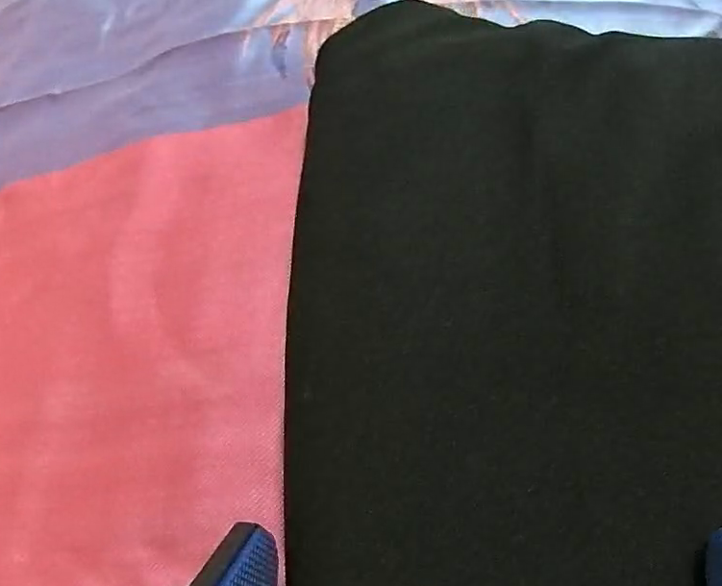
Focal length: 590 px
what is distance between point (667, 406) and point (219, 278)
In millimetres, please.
roughly 140 millimetres
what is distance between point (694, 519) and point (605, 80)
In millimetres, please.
roughly 128 millimetres
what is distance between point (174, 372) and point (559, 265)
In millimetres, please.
roughly 114 millimetres
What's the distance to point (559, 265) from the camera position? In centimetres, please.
Somewhere near 13.1 centimetres.
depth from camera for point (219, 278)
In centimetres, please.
19.1 centimetres, roughly.
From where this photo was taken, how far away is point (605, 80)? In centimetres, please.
Around 16.0 centimetres.
